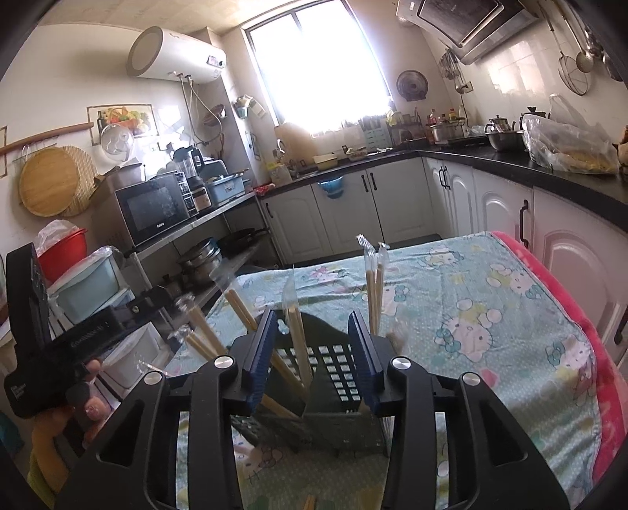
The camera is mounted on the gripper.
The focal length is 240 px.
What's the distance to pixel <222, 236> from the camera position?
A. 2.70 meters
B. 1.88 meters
B
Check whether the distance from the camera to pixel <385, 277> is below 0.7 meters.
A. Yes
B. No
A
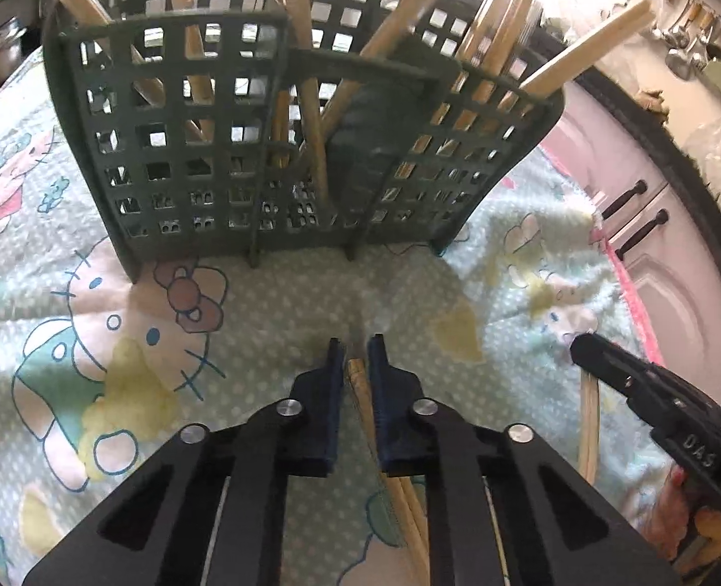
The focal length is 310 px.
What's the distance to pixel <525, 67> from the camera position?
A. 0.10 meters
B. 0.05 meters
A
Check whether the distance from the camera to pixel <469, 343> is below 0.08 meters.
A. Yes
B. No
B
